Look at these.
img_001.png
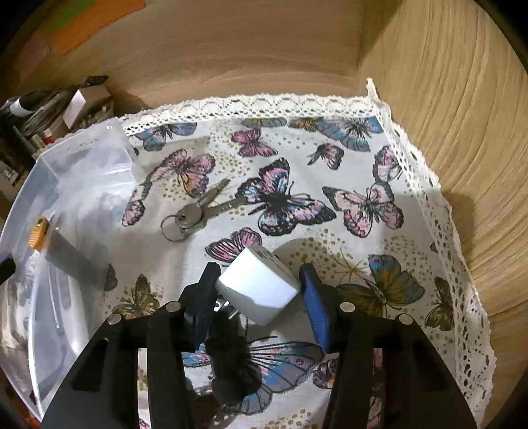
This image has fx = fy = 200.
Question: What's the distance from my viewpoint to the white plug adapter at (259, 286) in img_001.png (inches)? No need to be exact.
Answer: 4

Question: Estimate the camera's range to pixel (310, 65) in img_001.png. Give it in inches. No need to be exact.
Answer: 10

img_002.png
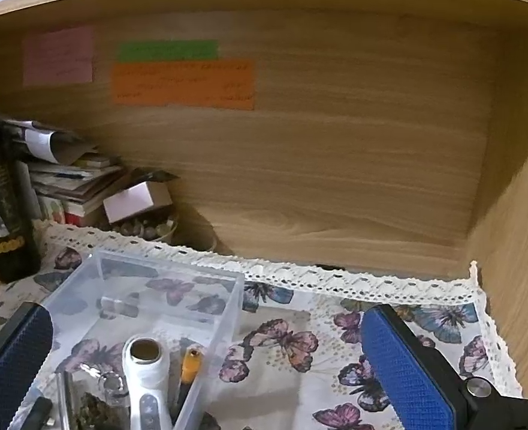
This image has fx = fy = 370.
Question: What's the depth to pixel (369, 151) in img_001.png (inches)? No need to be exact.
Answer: 8

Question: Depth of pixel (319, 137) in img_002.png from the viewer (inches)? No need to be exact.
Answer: 18

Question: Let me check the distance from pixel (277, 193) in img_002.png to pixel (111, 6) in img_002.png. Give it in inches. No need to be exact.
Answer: 12

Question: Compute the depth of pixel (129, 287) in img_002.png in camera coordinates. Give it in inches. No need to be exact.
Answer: 15

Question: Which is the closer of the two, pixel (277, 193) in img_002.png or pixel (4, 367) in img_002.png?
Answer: pixel (4, 367) in img_002.png

